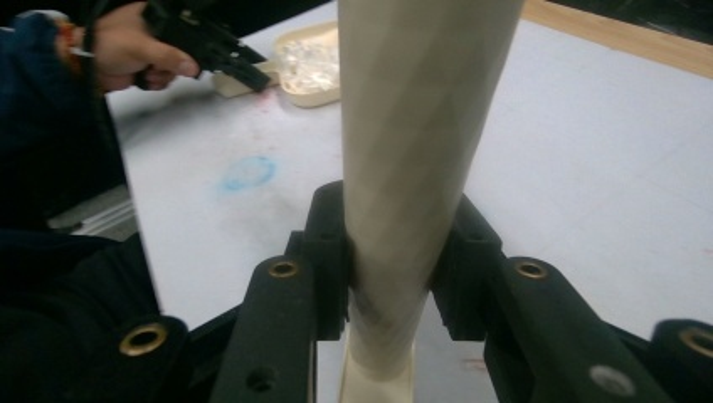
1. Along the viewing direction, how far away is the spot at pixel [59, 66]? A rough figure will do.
around 344 mm
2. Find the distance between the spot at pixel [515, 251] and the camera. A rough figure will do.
around 247 mm
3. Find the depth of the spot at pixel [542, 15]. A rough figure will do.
around 490 mm
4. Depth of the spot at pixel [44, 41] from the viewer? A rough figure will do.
around 338 mm
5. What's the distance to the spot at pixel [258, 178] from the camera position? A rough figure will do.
around 337 mm
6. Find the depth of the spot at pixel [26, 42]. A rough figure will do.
around 334 mm
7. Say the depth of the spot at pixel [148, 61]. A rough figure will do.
around 358 mm
